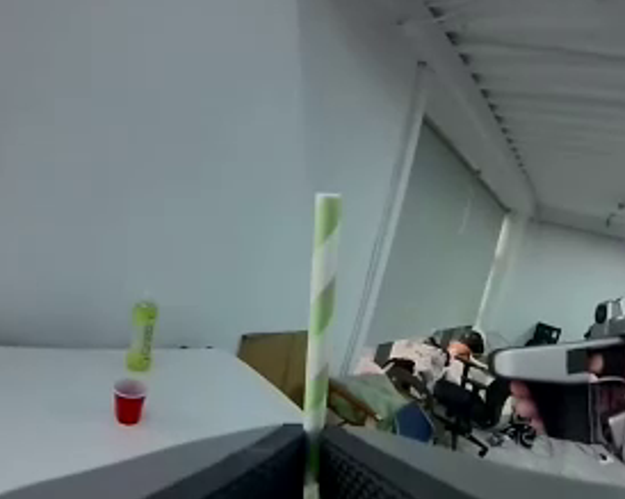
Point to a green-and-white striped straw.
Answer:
(318,349)

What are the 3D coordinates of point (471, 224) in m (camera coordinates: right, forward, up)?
(1.776, 3.670, 0.293)

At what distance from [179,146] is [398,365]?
88.14 inches

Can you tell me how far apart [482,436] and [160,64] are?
3.402m

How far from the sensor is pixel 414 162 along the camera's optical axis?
8.038 ft

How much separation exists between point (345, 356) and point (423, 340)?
5.793ft

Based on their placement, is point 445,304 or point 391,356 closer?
point 391,356

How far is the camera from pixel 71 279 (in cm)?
84.5

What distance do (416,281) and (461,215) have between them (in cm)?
104.6

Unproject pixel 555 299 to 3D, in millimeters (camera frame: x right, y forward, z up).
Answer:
(3621, 4485, -716)

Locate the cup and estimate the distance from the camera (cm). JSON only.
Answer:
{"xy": [131, 404], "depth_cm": 57.3}

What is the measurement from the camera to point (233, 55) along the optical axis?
107.6 cm

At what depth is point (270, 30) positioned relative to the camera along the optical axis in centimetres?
115.6

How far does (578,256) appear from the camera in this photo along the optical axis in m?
4.402

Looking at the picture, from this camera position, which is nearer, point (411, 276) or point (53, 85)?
point (53, 85)

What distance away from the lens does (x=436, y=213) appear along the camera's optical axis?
9.491ft

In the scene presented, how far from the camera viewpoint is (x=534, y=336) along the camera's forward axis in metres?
4.584

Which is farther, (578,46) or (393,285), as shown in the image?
(393,285)

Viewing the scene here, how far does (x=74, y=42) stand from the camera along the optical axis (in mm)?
718
